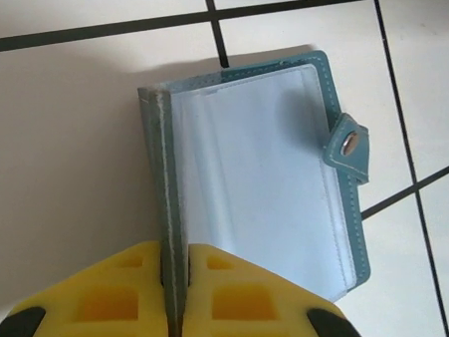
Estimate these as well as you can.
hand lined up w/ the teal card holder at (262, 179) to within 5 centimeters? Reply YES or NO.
YES
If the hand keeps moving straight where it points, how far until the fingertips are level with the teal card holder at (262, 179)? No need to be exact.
5 centimeters
